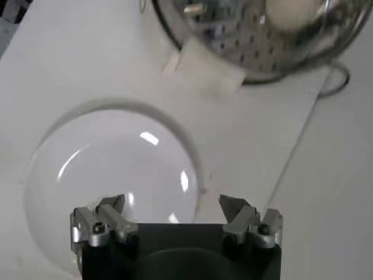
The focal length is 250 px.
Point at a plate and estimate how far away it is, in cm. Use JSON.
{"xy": [109, 175], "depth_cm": 46.4}
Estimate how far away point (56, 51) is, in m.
0.44
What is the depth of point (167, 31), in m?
0.33
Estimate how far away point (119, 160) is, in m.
0.47
